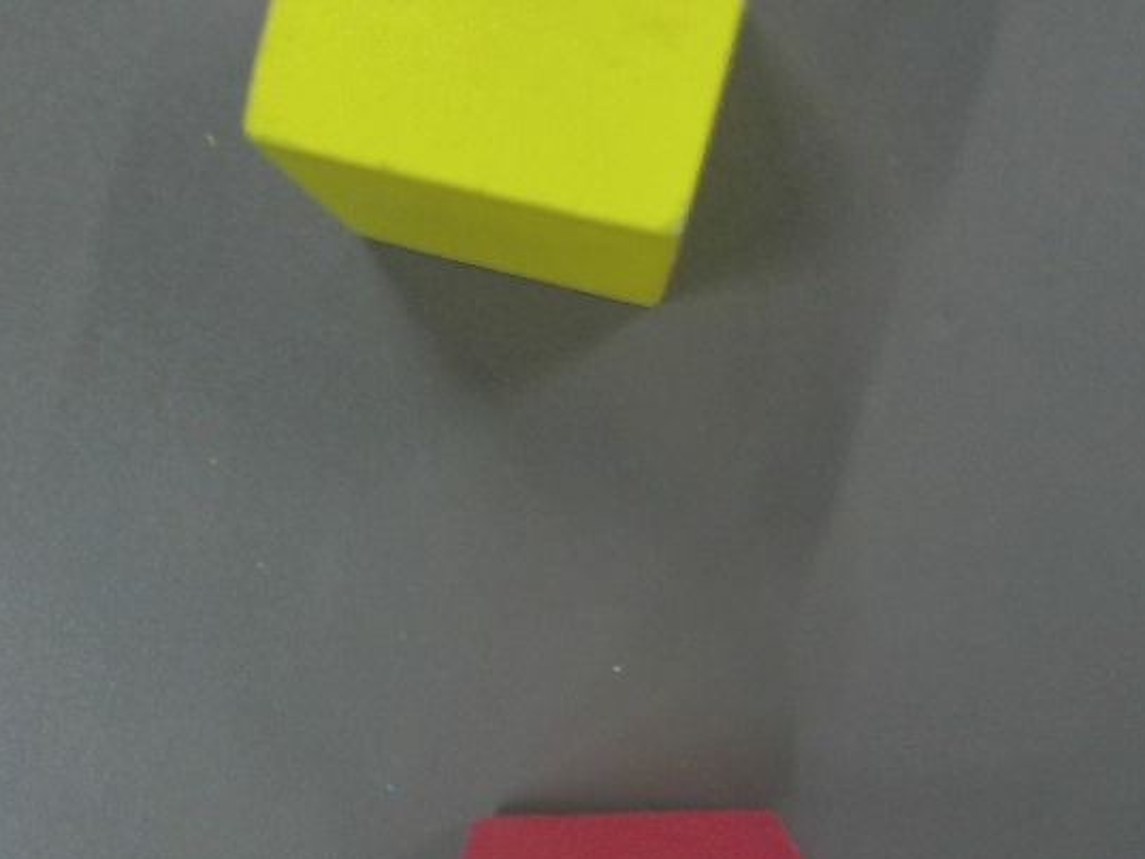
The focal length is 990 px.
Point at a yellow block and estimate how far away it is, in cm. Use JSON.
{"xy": [521, 137], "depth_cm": 10.6}
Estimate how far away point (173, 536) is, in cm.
16.4
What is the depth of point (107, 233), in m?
0.160
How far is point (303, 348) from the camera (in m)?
0.160
